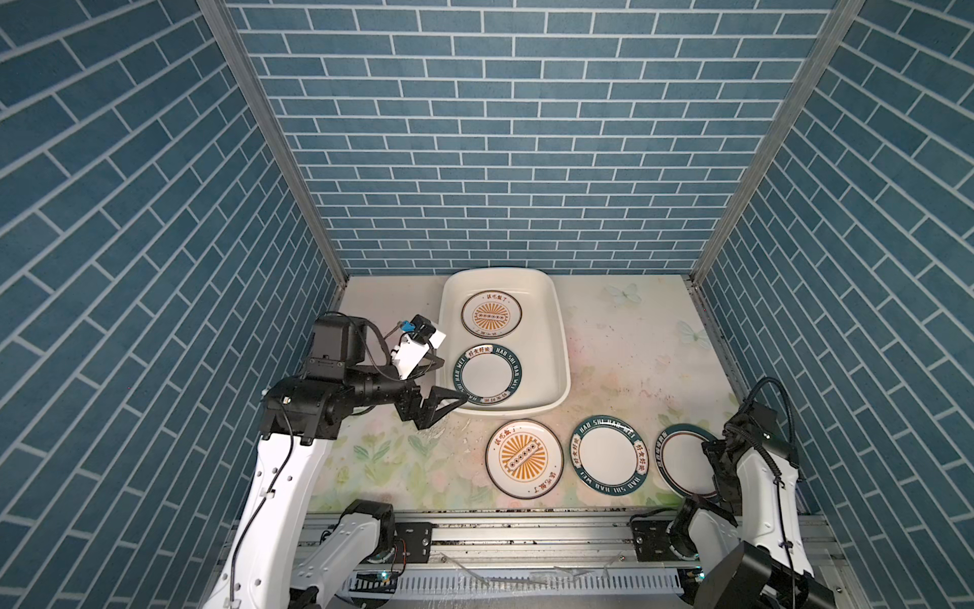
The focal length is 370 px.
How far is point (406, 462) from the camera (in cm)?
85.8
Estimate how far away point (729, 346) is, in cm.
111.9
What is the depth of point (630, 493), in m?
0.81
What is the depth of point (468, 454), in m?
0.87
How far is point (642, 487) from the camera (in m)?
0.83
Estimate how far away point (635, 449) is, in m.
0.87
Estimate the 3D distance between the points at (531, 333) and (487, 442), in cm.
34.3
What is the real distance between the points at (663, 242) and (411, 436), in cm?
92.8
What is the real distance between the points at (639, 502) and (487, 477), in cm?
33.3
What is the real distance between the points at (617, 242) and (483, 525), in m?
0.86
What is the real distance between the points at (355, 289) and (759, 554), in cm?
117.7
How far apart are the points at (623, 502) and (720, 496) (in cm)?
19.4
